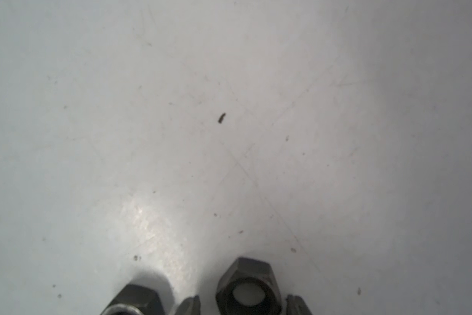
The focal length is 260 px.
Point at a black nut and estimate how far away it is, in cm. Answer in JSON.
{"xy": [250, 309], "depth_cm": 9.3}
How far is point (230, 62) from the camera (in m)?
0.090
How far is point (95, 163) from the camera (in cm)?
9.6
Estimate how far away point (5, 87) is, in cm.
9.6
